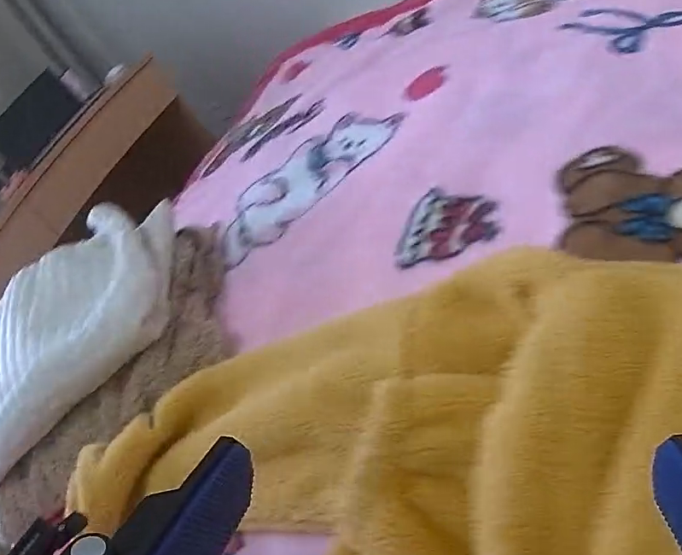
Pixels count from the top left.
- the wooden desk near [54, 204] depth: 1.208 m.
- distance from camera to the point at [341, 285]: 0.550 m.
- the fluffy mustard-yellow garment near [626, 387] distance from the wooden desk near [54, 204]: 1.355 m.
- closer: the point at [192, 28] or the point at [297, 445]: The point at [297, 445].
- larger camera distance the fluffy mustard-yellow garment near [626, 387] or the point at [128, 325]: The point at [128, 325].
